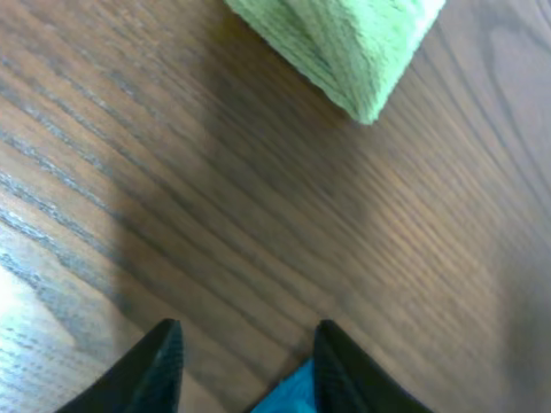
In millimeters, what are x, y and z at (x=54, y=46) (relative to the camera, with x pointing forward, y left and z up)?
(119, 75, 54)

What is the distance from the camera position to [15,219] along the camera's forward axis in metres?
0.116

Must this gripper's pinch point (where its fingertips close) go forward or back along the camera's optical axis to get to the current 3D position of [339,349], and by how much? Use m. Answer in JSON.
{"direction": "back", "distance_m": 0.019}

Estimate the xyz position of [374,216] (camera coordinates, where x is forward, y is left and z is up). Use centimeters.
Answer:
(18.8, -4.8, -0.5)

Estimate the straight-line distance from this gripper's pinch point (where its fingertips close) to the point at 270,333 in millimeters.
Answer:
73

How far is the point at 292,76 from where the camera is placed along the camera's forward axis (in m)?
0.163

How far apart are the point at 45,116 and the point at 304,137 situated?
10.2 cm

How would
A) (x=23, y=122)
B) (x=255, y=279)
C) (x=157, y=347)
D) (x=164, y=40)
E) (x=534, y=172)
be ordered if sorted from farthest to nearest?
(x=534, y=172)
(x=255, y=279)
(x=164, y=40)
(x=23, y=122)
(x=157, y=347)

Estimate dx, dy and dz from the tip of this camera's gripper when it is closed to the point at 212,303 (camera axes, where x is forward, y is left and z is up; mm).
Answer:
(56, 17, -6)

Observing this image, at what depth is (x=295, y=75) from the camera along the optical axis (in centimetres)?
16.4

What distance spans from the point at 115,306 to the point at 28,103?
0.251 feet

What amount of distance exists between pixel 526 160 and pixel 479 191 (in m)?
0.047

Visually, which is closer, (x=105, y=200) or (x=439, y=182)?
(x=105, y=200)

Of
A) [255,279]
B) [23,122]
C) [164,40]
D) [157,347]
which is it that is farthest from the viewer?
[255,279]

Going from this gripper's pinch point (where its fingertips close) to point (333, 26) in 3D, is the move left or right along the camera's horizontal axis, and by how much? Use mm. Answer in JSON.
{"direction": "right", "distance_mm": 30}

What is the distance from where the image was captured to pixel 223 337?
6.05 inches

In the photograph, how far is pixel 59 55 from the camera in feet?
0.394

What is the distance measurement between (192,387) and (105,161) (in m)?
0.096

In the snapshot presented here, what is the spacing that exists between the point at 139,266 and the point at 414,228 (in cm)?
14.1

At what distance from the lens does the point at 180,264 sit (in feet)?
0.470

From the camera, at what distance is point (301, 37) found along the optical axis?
149 millimetres

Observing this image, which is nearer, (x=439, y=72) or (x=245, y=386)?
(x=245, y=386)

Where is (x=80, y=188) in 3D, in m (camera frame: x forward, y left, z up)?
(0.125, 0.068, 0.006)

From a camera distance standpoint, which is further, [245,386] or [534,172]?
[534,172]

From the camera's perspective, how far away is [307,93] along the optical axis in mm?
167

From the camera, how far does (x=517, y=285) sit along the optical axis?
24.6cm
